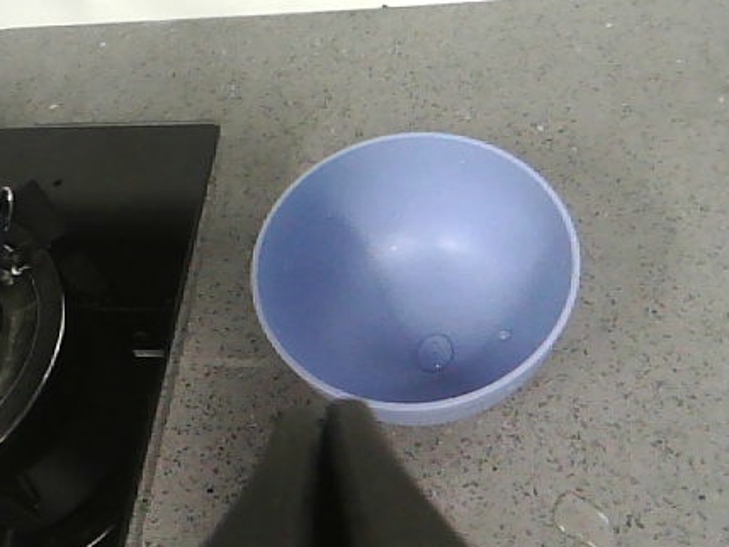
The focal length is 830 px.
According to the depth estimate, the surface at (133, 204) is 0.509m from the camera.
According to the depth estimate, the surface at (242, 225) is 0.494m from the camera.
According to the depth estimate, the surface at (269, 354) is 0.446m from the camera.
